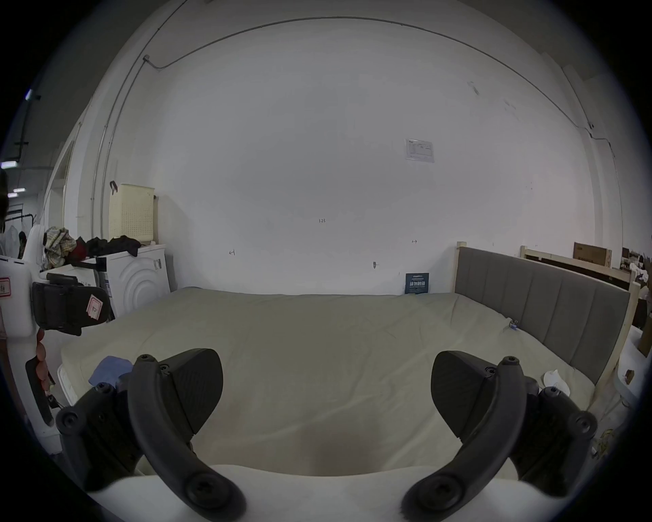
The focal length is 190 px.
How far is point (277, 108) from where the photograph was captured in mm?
1086

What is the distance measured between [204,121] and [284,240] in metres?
1.278

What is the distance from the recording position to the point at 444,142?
106.1 cm

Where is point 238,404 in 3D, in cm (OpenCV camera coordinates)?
(-21.6, 35.2, 35.7)

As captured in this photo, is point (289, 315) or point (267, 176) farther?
point (267, 176)

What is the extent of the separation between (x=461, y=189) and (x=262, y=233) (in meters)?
1.447

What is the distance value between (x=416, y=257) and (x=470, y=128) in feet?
3.950

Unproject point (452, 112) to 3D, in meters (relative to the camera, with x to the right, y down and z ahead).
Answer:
(1.007, -1.182, 1.004)

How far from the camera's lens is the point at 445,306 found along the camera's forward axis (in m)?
0.869

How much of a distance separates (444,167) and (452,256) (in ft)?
2.091

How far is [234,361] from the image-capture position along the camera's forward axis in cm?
52.4

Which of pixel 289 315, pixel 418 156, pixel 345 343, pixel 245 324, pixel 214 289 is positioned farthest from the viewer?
pixel 214 289

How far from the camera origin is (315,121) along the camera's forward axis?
1.095 meters

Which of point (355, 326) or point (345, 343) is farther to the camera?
point (355, 326)

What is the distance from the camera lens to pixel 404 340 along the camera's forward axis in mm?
643

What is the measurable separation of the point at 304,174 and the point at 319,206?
9.40 inches

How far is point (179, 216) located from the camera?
124.8 centimetres

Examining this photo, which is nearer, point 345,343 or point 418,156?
point 345,343

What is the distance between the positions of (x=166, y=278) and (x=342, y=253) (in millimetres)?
1387

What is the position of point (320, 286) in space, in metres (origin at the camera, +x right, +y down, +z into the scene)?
(-0.036, 0.164, 1.266)

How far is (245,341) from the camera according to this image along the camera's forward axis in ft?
2.107

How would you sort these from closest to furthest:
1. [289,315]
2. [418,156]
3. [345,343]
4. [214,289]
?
[345,343], [289,315], [418,156], [214,289]

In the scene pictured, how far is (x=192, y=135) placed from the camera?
3.721 ft
